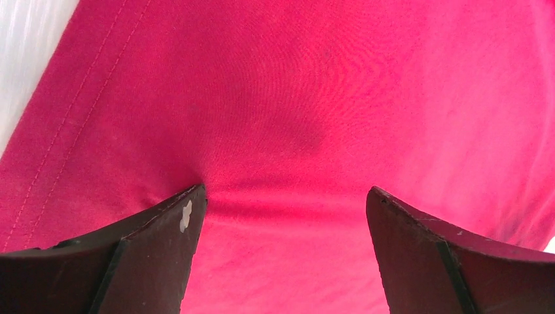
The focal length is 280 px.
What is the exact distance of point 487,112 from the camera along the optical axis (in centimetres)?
21.2

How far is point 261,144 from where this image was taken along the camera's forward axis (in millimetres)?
149

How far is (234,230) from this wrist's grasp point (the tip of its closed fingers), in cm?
3.9

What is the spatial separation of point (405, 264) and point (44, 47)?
5.96 inches

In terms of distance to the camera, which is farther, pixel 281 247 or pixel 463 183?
pixel 463 183

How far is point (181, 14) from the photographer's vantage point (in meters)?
0.115

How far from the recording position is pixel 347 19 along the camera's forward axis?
0.141 meters

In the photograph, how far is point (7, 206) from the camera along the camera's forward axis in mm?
118

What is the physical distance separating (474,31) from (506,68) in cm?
4.9

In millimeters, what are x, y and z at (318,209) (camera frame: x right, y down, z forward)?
(23, 33, 177)

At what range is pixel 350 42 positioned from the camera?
0.147 m

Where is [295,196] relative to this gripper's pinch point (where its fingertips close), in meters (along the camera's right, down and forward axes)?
(0.008, 0.004, 0.018)

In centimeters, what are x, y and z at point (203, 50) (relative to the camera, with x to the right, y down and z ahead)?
(-3.5, -4.8, 12.6)

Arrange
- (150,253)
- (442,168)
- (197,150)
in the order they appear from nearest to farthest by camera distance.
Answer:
1. (150,253)
2. (197,150)
3. (442,168)

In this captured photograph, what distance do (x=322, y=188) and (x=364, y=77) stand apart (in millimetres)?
69

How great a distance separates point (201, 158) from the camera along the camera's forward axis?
0.143 meters

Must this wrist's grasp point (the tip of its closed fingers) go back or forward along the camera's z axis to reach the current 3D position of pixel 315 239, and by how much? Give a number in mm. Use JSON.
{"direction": "forward", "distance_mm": 39}

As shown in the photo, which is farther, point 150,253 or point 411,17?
point 411,17

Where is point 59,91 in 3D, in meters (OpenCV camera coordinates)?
(-0.088, -0.026, 0.110)

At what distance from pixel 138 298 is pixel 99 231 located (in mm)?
24

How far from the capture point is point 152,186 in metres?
0.141

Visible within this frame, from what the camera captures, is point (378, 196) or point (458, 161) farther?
point (458, 161)

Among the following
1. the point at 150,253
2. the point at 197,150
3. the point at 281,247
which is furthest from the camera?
the point at 281,247

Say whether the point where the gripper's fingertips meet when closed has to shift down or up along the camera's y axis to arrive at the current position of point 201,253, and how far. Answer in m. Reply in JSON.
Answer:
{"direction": "down", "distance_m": 0.037}

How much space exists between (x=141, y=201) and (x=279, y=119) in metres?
0.081

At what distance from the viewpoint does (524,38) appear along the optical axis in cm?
19.2

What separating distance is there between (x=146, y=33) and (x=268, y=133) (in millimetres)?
70
